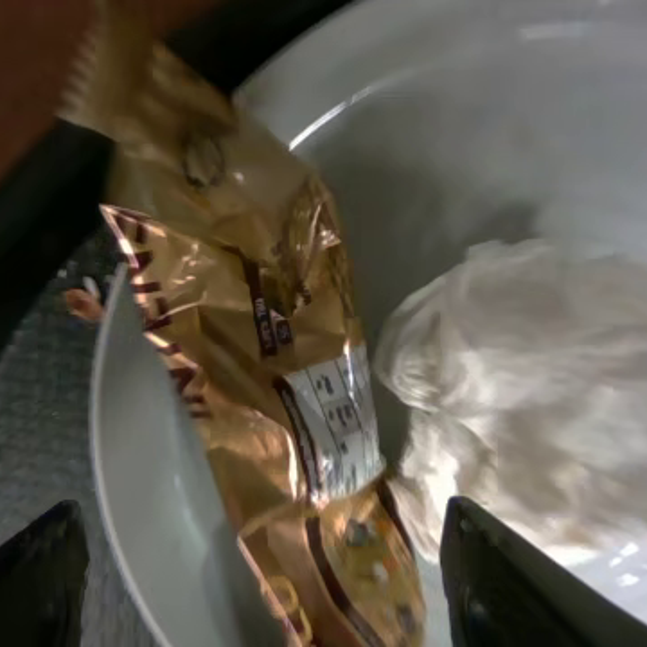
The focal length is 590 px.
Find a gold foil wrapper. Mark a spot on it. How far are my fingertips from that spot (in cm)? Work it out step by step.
Where the fingertips would meet: at (263, 531), depth ≈ 9.5 cm
Gold foil wrapper: at (218, 207), depth ≈ 9.6 cm
Ahead = object depth − fingertip depth = 9.6 − 9.5 = 0.1 cm
Right of the fingertips ≈ -0.7 cm
Down from the fingertips ≈ -5.3 cm
Distance = √(ahead² + right² + down²) = √(0.1² + (-0.7)² + (-5.3)²) = 5.3 cm
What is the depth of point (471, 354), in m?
0.114
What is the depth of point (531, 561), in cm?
7.0
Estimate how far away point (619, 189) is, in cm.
12.3
